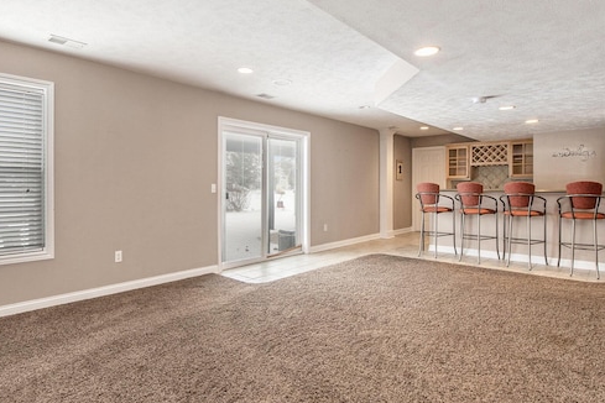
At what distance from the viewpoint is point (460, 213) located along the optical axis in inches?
247

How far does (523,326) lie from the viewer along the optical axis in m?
3.22

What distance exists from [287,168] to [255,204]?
37.9 inches

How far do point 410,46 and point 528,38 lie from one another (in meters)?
0.81

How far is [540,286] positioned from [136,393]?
4.25 metres

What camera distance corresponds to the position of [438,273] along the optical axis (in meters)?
5.10

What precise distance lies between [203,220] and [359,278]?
213 centimetres

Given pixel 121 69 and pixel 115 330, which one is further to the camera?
pixel 121 69

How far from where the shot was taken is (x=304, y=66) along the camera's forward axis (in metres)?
4.02

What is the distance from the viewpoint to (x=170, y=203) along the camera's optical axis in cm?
473

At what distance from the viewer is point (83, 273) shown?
4.02 meters

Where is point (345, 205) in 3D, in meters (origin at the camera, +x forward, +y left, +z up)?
(7.61, -0.84, -0.07)

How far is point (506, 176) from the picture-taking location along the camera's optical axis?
8769mm

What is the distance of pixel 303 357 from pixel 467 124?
5169mm

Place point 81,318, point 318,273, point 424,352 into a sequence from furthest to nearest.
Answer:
point 318,273
point 81,318
point 424,352

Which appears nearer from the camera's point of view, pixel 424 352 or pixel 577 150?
pixel 424 352

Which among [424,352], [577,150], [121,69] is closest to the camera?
[424,352]

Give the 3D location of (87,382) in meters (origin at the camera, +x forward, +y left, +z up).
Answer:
(2.37, 1.27, -1.07)

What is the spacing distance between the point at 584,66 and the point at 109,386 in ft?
14.1

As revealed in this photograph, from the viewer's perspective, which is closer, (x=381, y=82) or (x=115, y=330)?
(x=115, y=330)

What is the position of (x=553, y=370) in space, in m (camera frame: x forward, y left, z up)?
(2.49, -1.55, -1.04)

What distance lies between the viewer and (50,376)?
2.45 metres

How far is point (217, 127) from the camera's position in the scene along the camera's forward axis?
5.20 m
